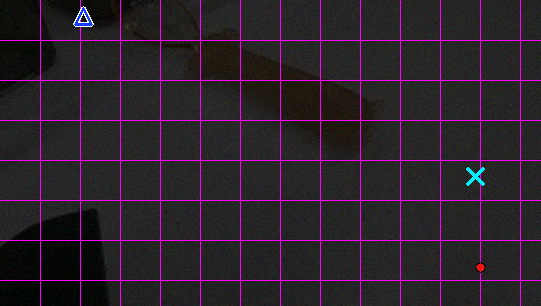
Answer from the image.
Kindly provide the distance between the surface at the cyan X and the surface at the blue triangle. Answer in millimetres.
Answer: 181 millimeters
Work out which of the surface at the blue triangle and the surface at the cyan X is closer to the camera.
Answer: the surface at the cyan X
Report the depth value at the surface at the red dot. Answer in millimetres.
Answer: 143 millimeters
